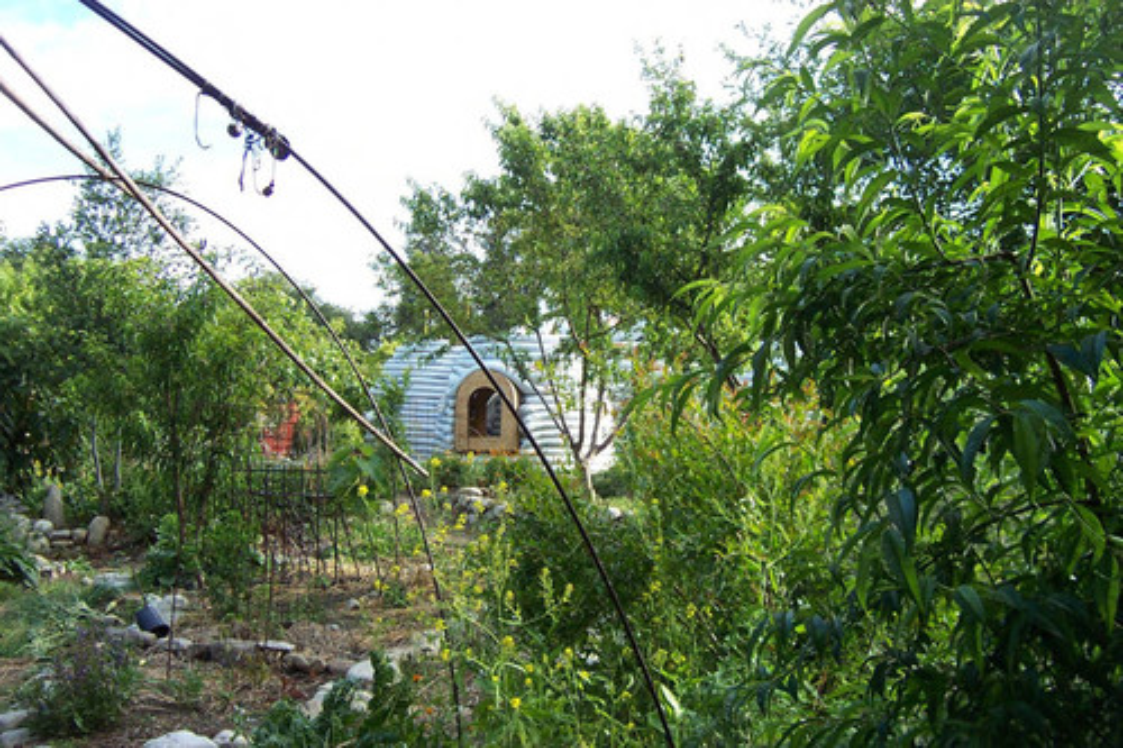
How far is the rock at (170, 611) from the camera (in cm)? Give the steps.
Endpoints: (146, 602), (189, 602)
Physical size: about 29.7 cm
Size in pixels = 189 - 146 = 43 px
Focal length: about 880 px
Depth = focal length * physical size / size in pixels = 880 * 29.7 / 43 = 607.8 cm
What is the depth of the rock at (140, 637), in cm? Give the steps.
Endpoints: (123, 629), (155, 645)
Physical size: about 21.4 cm
Size in pixels = sqrt((155 - 123)^2 + (645 - 629)^2) = 36 px
Depth = focal length * physical size / size in pixels = 880 * 21.4 / 36 = 523.1 cm
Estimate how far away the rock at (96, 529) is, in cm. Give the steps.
Endpoints: (102, 515), (94, 548)
Physical size: about 35.7 cm
Size in pixels = sqrt((102 - 94)^2 + (548 - 515)^2) = 34 px
Depth = focal length * physical size / size in pixels = 880 * 35.7 / 34 = 924.0 cm
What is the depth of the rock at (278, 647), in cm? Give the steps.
Endpoints: (257, 643), (296, 648)
Physical size: about 22.4 cm
Size in pixels = sqrt((296 - 257)^2 + (648 - 643)^2) = 39 px
Depth = focal length * physical size / size in pixels = 880 * 22.4 / 39 = 505.4 cm
